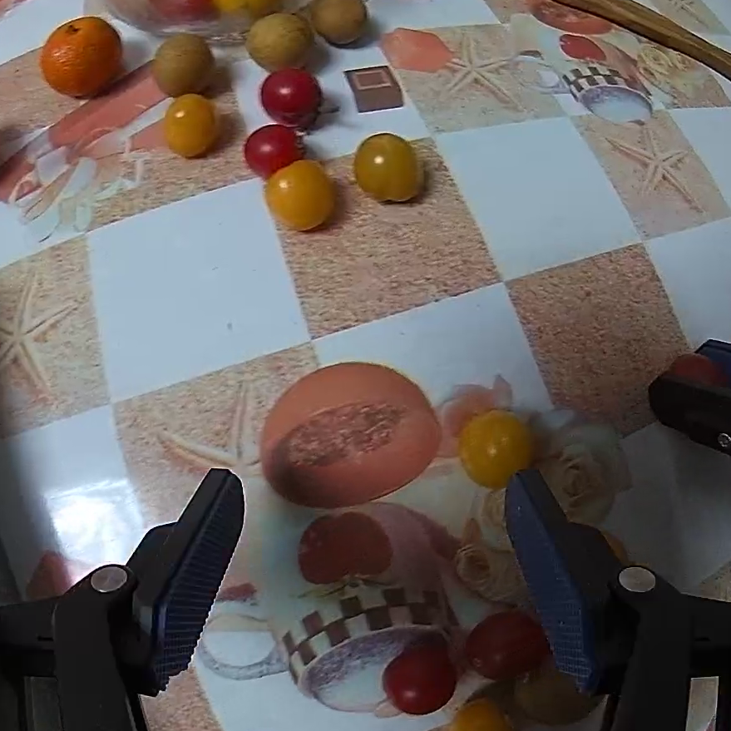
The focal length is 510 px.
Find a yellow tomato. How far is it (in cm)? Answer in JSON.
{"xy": [495, 446], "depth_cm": 13.5}
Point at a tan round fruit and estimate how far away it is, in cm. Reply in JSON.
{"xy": [278, 41], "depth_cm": 16.7}
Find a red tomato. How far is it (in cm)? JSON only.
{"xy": [504, 644], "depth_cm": 11.8}
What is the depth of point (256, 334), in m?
0.155
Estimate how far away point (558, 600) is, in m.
0.080
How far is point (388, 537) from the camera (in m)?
0.141
